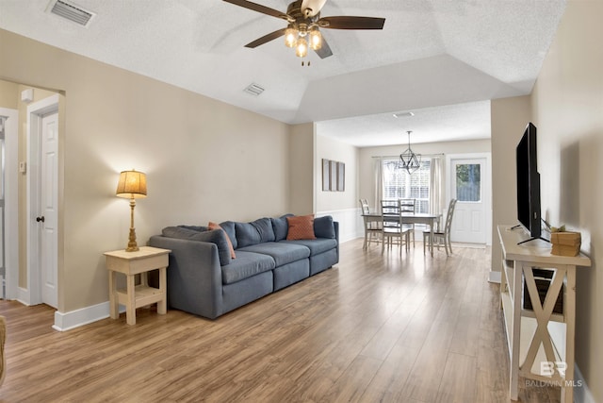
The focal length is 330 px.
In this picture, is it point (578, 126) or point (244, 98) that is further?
point (244, 98)

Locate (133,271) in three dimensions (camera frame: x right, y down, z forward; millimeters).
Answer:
(-1532, 635, 2996)

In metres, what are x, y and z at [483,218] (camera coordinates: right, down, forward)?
(4.30, 0.40, 7.76)

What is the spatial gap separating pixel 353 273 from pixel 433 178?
438cm

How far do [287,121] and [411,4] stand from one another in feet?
10.2

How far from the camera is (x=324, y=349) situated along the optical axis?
99.9 inches

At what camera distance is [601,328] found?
1.61m

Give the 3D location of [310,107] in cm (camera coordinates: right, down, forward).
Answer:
(15, -157, 549)

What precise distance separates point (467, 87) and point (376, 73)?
1218mm

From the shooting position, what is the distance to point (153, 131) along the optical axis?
3697 millimetres

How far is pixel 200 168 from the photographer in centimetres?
429

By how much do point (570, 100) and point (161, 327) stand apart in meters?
3.64

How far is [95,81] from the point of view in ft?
10.4

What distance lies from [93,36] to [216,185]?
214cm

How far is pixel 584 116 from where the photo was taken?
1.90 metres

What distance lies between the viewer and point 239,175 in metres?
4.96

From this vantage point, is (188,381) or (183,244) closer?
(188,381)

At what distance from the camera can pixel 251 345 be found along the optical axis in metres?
2.60

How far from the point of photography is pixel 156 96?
374cm

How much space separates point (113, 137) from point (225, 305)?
6.64ft

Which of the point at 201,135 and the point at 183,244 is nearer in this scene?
the point at 183,244

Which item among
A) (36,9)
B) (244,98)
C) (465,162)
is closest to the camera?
(36,9)

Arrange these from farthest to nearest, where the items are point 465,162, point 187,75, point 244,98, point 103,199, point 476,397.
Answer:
point 465,162
point 244,98
point 187,75
point 103,199
point 476,397
